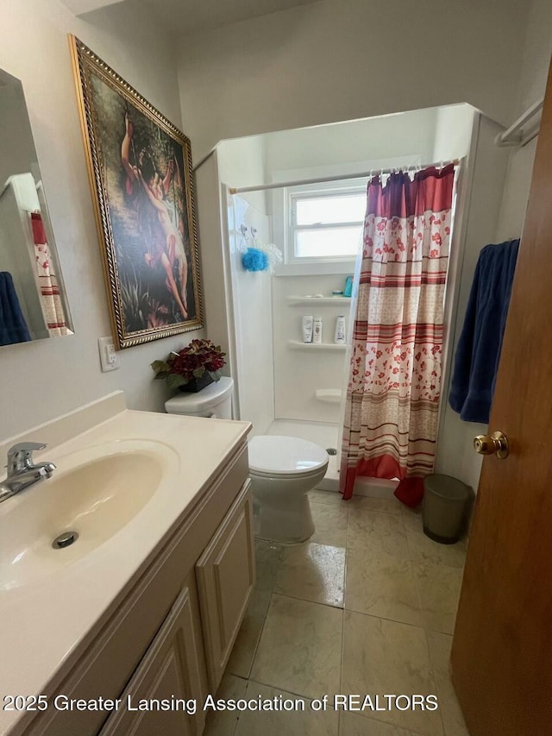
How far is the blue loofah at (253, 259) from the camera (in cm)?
191.5
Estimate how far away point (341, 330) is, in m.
2.439
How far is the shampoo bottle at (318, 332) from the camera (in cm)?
249.3
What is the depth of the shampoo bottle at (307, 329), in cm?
250.4
